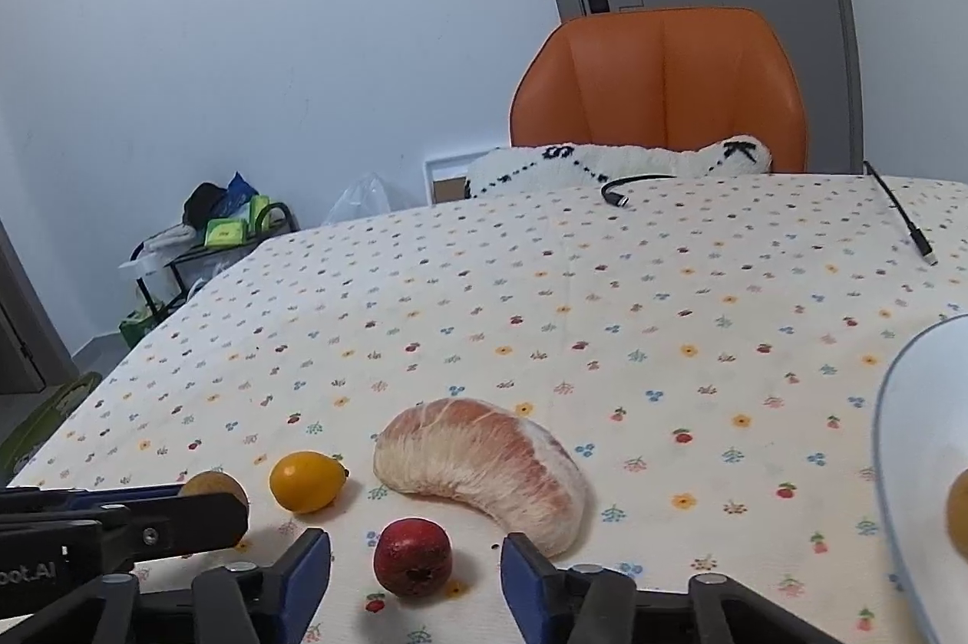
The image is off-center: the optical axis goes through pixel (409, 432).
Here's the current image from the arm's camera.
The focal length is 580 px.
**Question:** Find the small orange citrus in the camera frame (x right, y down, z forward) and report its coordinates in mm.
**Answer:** [-39, 28, 207]

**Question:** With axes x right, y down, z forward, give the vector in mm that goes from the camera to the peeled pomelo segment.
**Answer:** [24, 20, 190]

